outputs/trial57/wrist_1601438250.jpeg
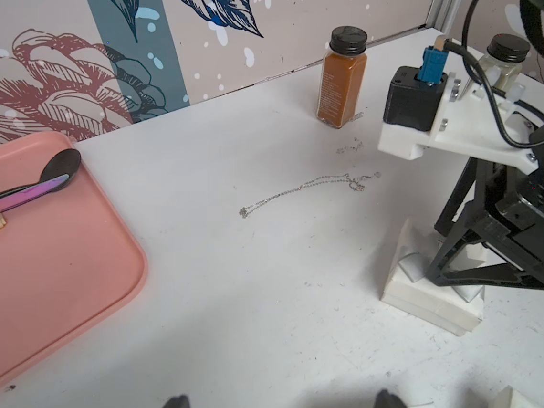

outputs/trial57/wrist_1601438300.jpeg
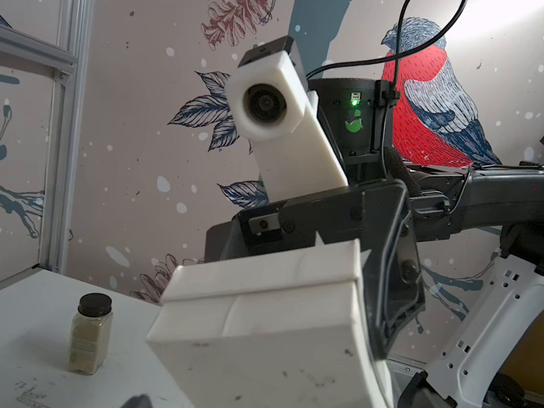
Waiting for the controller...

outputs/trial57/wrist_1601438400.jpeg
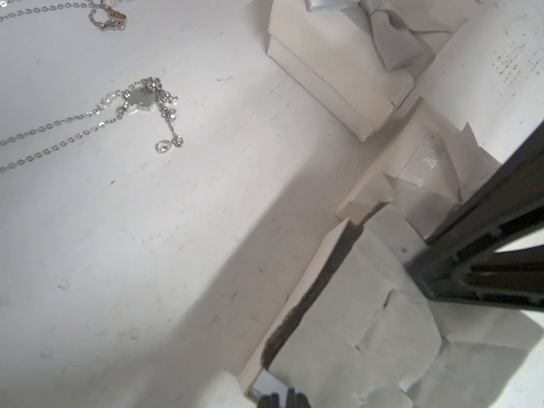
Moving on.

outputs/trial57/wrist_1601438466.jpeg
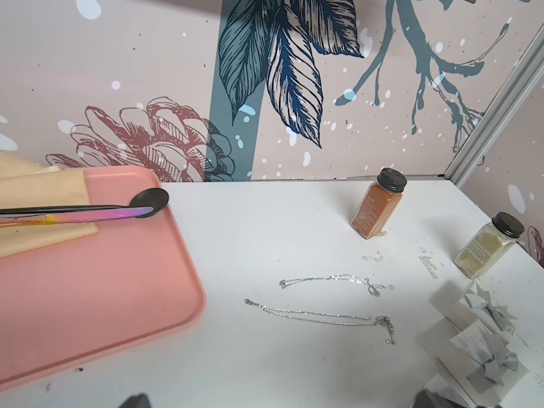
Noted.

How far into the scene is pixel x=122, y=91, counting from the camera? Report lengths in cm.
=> approximately 44.2 centimeters
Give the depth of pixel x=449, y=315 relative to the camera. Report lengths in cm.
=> approximately 44.3 centimeters
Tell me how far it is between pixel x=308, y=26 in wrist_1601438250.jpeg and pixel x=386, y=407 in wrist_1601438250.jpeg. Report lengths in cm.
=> approximately 58.1 centimeters
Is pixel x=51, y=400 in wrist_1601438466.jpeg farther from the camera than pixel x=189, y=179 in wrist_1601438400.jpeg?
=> yes
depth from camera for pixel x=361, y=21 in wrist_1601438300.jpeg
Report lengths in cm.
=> approximately 62.5 centimeters
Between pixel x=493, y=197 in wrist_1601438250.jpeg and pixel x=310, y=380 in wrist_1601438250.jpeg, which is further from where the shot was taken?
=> pixel x=310, y=380 in wrist_1601438250.jpeg
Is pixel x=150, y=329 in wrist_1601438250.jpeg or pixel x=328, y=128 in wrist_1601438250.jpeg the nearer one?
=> pixel x=150, y=329 in wrist_1601438250.jpeg
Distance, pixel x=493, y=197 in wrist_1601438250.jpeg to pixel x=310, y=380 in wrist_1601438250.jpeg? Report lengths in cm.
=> approximately 17.5 centimeters
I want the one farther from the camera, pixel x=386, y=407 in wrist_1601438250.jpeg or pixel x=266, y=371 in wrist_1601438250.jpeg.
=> pixel x=266, y=371 in wrist_1601438250.jpeg
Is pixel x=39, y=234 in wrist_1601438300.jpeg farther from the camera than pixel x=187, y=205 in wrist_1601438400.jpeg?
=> yes
